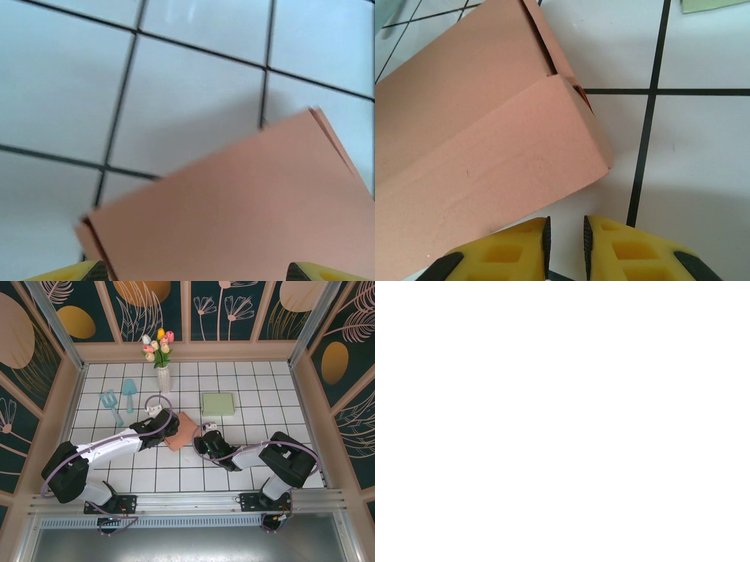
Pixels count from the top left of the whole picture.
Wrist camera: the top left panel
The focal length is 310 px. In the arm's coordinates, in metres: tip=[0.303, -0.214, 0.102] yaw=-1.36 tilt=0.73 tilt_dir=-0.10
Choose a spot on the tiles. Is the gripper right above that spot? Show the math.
Tiles: at (202, 9)
Going straight down, the gripper lands at: (162, 259)
Offset right in the image ≈ 0.031 m
Offset up in the image ≈ 0.178 m
Image right, in the arm's axes = (cos(yaw), sin(yaw)) = (cos(-1.36), sin(-1.36)) = (0.209, -0.978)
Image up, in the arm's axes = (-sin(yaw), cos(yaw)) = (0.978, 0.209)
Move = offset right × image right + offset up × image up = 0.031 × (0.209, -0.978) + 0.178 × (0.978, 0.209) = (0.181, 0.007) m
New position = tip + move = (0.303, -0.214) + (0.181, 0.007) = (0.484, -0.207) m
Length of the move = √(0.181² + 0.007²) = 0.181 m
Lined up (within 0.02 m)? 0.181 ≥ 0.02, so no
